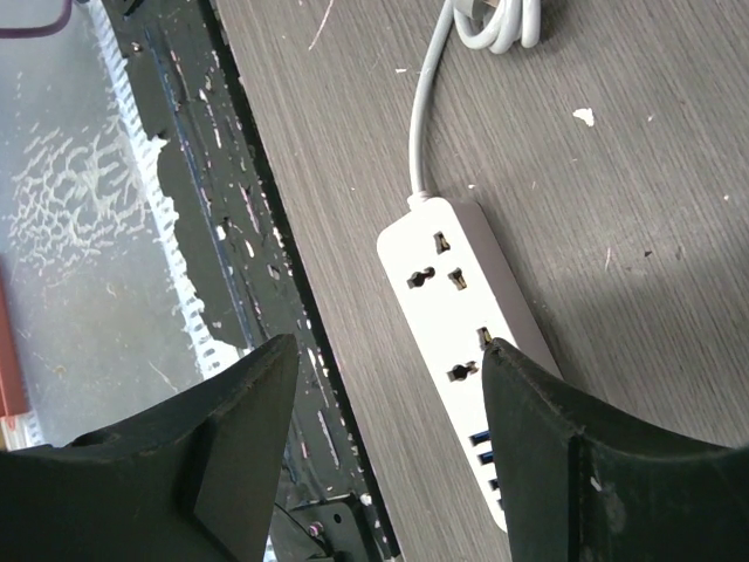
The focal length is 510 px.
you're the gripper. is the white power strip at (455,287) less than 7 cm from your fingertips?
No.
